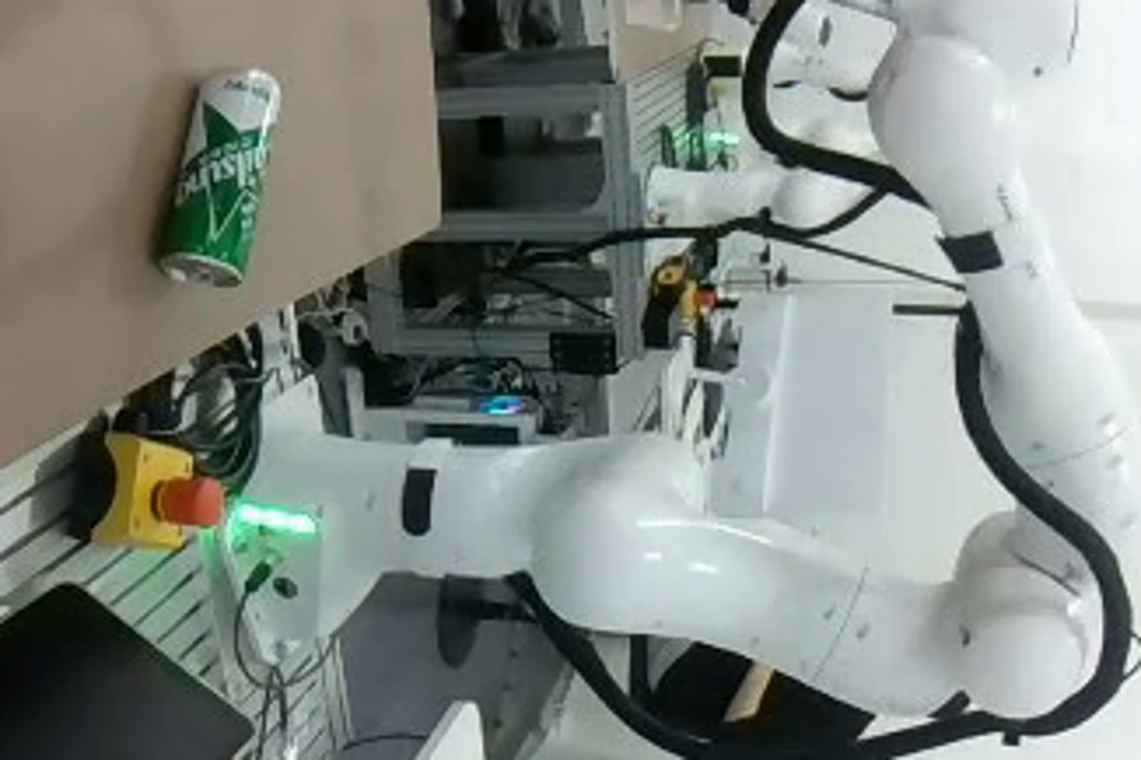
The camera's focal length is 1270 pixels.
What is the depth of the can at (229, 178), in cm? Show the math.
True size ≈ 5.3 cm
Endpoints: (179, 166), (264, 187)
Apparent size = √((264 - 179)² + (187 - 166)²) = 88 px
Depth = focal length · true size / apparent size = 1270 · 5.3 / 88 = 76.5 cm
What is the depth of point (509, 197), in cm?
287.2
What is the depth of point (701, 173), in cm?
270.6
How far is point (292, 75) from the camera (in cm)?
87.0
